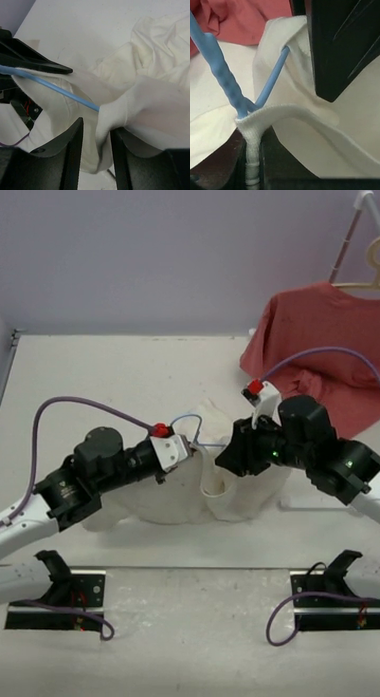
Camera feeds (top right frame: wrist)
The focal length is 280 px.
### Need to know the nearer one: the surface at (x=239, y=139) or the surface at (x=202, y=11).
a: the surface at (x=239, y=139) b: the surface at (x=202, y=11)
a: the surface at (x=239, y=139)

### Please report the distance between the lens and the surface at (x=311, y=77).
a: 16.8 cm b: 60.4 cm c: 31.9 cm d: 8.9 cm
a: 16.8 cm

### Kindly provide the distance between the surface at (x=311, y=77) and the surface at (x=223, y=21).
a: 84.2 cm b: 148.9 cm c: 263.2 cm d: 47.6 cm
d: 47.6 cm

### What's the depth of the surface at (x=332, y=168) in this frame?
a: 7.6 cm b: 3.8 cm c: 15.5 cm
c: 15.5 cm

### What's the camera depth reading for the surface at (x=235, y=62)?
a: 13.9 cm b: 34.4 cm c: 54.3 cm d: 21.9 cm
c: 54.3 cm

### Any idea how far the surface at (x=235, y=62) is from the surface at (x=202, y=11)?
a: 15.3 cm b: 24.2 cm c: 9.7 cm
a: 15.3 cm

